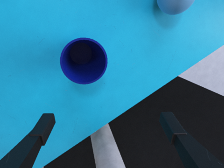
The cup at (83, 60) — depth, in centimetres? 29.2
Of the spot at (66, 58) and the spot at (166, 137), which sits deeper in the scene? spot at (166, 137)
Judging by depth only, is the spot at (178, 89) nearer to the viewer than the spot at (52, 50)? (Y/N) N
